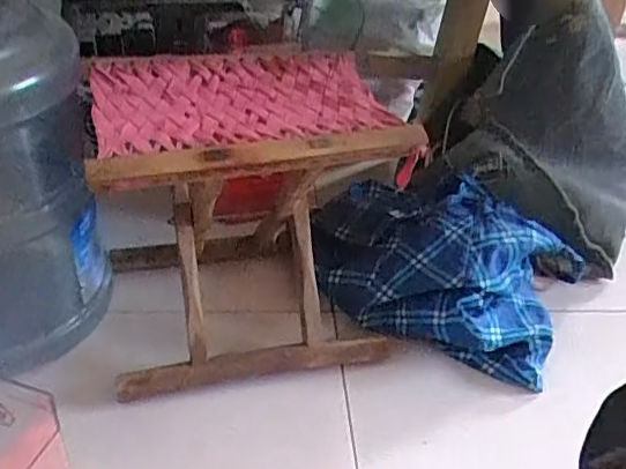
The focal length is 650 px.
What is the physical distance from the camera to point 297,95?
71.1 centimetres

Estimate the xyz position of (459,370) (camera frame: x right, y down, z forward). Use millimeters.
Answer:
(182, 169, 817)

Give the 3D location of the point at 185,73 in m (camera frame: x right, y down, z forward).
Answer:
(-0.139, -0.176, 0.713)

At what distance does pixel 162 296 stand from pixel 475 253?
1.357ft

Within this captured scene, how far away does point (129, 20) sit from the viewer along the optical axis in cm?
116.6

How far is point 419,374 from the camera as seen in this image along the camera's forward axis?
80.0 cm

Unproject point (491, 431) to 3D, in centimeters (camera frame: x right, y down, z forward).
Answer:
(20.7, 22.9, 76.1)

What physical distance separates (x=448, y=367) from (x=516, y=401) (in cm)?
8.9

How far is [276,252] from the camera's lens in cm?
92.5

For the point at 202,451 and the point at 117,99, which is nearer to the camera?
the point at 117,99

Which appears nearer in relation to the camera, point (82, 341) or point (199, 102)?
point (199, 102)

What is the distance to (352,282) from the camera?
0.813 meters

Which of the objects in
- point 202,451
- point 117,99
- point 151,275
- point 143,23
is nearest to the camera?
point 117,99

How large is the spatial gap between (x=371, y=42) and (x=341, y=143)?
2.124 ft

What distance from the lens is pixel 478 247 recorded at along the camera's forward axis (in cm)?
80.9

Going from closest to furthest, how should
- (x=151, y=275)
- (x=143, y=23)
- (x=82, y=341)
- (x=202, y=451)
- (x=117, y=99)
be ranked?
1. (x=117, y=99)
2. (x=202, y=451)
3. (x=82, y=341)
4. (x=151, y=275)
5. (x=143, y=23)

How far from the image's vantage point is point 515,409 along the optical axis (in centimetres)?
78.4

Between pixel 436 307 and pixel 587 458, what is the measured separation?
38.3cm

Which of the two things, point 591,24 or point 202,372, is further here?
point 591,24

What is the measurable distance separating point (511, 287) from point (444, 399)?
6.50 inches

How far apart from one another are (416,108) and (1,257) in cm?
83.5

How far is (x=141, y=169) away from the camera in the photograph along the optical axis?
1.850 feet

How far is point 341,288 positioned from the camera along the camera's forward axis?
0.814 m
